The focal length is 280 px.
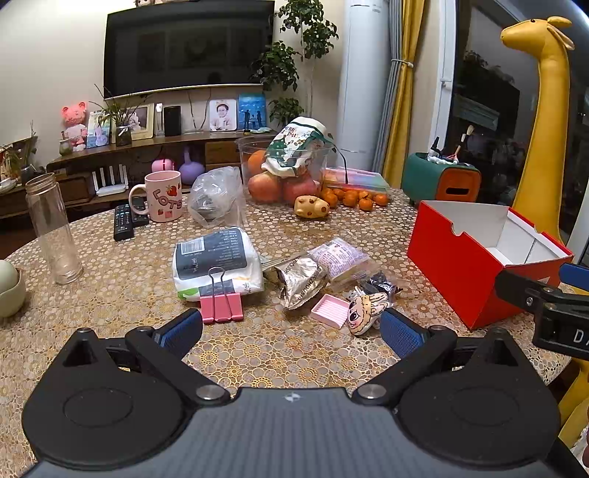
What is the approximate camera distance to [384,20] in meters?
1.265

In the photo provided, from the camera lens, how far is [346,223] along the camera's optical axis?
1.910ft

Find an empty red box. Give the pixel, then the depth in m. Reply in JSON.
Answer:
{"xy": [475, 257], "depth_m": 0.307}

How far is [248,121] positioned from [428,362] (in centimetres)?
201.4

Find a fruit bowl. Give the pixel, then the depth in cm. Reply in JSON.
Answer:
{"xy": [285, 165], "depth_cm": 58.6}

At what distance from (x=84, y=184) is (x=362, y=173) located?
1.698 metres

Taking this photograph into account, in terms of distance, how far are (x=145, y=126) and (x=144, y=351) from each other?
201.1 cm

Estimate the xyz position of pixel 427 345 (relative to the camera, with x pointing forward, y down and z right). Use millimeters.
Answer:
(79, 34, 45)

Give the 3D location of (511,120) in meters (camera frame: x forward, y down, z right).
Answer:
(1.670, -1.108, 1.964)

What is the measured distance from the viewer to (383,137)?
163.1 centimetres

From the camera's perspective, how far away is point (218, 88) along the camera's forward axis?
1674 millimetres

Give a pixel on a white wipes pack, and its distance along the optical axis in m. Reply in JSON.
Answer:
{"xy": [215, 263], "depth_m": 0.332}

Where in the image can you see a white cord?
(366, 313)

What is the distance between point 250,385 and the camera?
9.70 inches

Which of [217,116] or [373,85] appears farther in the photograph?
[217,116]

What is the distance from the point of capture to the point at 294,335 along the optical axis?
0.310m

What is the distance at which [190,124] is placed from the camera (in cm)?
176.0

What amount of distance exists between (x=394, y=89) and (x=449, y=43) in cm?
52.0

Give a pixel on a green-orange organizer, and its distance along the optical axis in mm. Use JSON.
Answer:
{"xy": [440, 180], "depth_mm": 572}

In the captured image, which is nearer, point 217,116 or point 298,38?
point 298,38

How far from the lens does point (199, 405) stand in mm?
54

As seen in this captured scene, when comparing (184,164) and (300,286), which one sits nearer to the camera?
(300,286)

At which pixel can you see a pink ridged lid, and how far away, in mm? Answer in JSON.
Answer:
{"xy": [329, 311], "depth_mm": 345}
